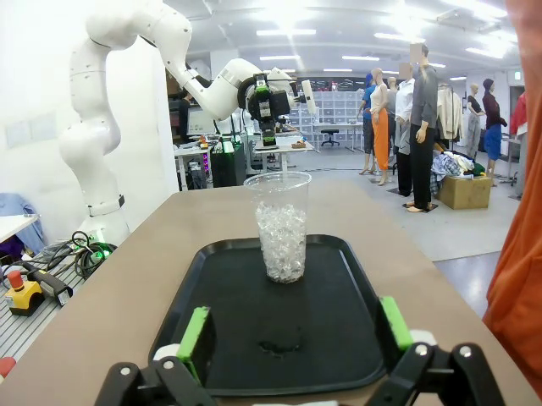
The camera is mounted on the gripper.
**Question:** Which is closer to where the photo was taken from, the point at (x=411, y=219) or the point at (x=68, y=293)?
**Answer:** point at (x=68, y=293)

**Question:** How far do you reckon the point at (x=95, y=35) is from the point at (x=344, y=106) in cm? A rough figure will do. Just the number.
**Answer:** 532

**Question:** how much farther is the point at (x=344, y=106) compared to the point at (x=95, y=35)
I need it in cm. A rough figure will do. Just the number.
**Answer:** 474

